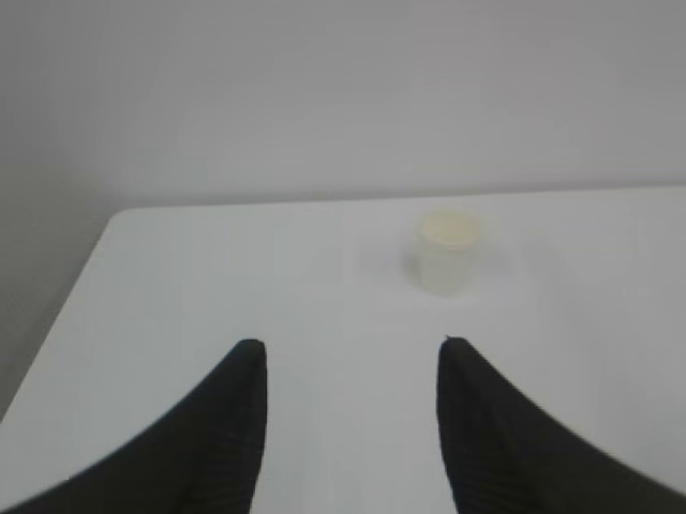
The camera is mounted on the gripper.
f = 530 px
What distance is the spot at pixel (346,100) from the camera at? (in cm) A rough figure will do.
Looks like 73 centimeters.
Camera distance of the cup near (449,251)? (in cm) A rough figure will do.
The camera is 57 centimeters from the cup near (449,251).
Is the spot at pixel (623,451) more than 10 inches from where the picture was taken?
Yes.
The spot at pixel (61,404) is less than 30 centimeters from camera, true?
No.
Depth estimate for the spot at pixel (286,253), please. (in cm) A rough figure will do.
Roughly 70 centimeters from the viewpoint.
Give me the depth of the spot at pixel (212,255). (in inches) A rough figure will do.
Around 28 inches.
